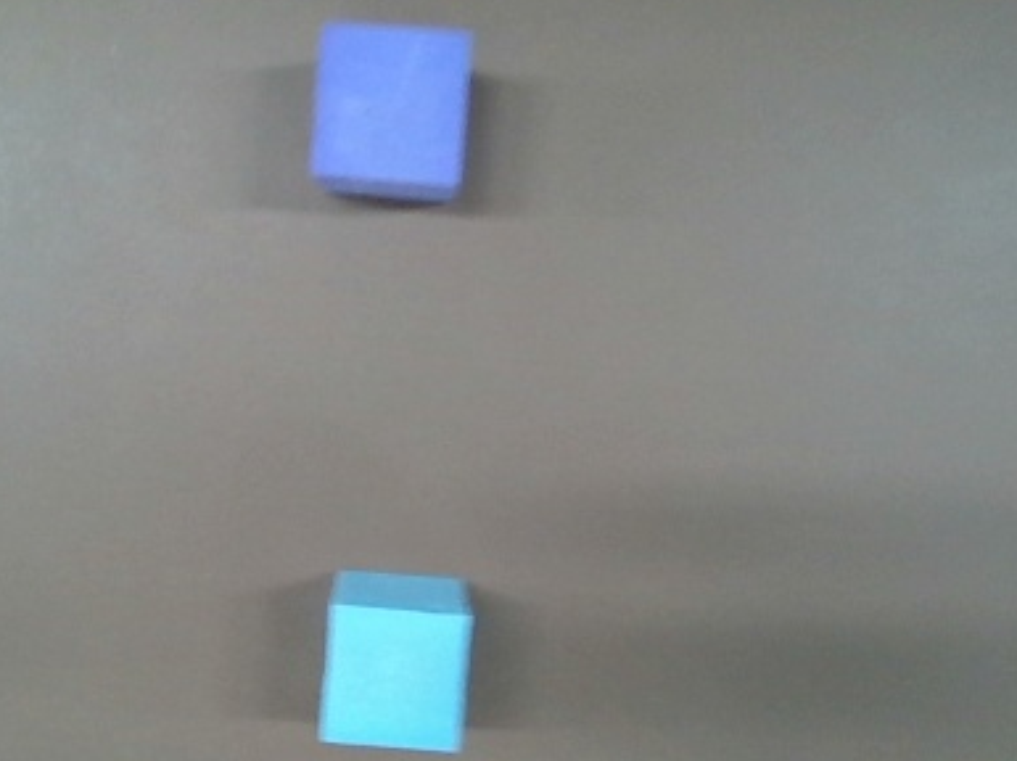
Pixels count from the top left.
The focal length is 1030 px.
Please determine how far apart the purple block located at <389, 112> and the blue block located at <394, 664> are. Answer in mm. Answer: The Euclidean distance from the purple block located at <389, 112> to the blue block located at <394, 664> measures 227 millimeters.
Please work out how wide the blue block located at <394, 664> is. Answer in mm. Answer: A grasp on the blue block located at <394, 664> requires a jaw opening of about 60 millimeters.
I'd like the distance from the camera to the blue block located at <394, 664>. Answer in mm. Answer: The blue block located at <394, 664> appears at a camera distance of 431 millimeters.
